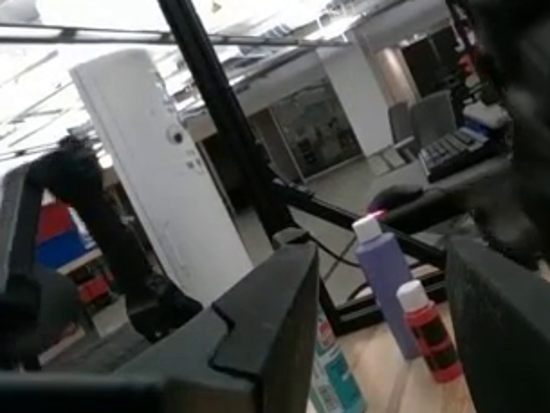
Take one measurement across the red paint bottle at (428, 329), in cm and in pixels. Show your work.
Physical size ≈ 10.4 cm
Opposite edges: (407, 282), (451, 379)
Apparent size = √((451 - 407)² + (379 - 282)²) = 107 px
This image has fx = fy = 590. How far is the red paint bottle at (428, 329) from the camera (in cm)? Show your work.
Depth = focal length · physical size / apparent size = 590 · 10.4 / 107 = 57.3 cm
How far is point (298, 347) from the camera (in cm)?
8.3
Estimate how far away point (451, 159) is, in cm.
124.0
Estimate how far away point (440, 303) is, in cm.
76.7
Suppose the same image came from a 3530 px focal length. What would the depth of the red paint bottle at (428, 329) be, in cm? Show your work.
Depth = focal length · physical size / apparent size = 3530 · 10.4 / 107 = 343.1 cm
